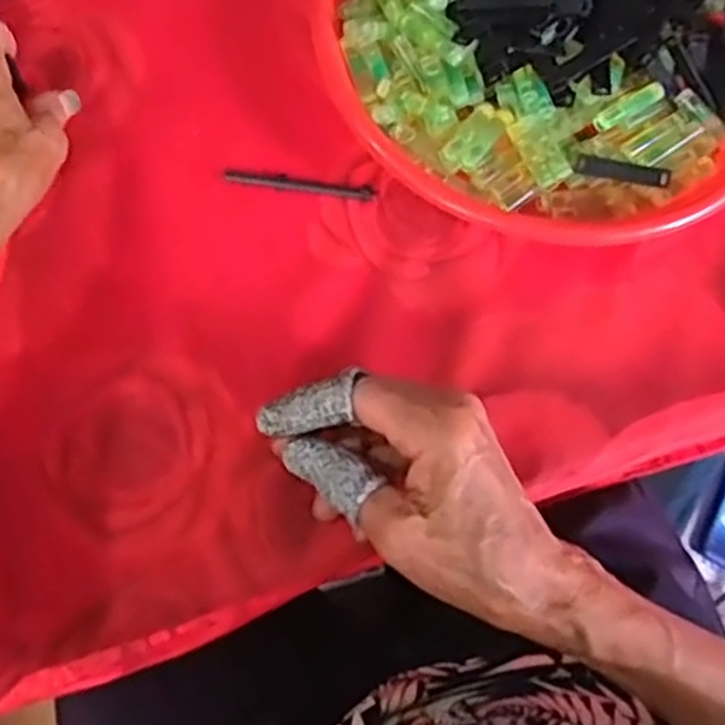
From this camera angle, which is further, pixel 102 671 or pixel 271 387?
pixel 102 671

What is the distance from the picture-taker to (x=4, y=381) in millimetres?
426

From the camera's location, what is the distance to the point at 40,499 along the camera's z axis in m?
0.410

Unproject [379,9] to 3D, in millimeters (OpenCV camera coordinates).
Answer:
(9, -189, 455)

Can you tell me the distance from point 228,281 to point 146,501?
4.43 inches

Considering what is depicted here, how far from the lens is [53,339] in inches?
17.01

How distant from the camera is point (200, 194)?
17.92 inches

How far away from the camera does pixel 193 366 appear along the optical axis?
429mm

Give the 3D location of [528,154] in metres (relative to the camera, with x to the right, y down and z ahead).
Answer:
(0.084, -0.108, 0.452)

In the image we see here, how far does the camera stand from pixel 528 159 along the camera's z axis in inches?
17.78

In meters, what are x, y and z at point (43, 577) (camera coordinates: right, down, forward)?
(-0.140, 0.092, 0.398)

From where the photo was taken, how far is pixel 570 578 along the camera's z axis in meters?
0.367

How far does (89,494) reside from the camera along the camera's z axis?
16.16 inches

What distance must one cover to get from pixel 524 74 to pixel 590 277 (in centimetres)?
10.8

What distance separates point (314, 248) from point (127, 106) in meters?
0.136

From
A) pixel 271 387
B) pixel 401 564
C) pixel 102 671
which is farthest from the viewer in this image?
pixel 102 671

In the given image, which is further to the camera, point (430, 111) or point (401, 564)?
point (430, 111)

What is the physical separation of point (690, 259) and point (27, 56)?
1.251 ft

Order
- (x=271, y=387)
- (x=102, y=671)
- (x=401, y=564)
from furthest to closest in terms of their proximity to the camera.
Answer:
(x=102, y=671) → (x=271, y=387) → (x=401, y=564)

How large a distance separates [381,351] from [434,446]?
8.8cm

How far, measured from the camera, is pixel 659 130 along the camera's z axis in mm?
468

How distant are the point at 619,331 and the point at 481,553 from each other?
14.8 centimetres

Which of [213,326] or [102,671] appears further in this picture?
[102,671]
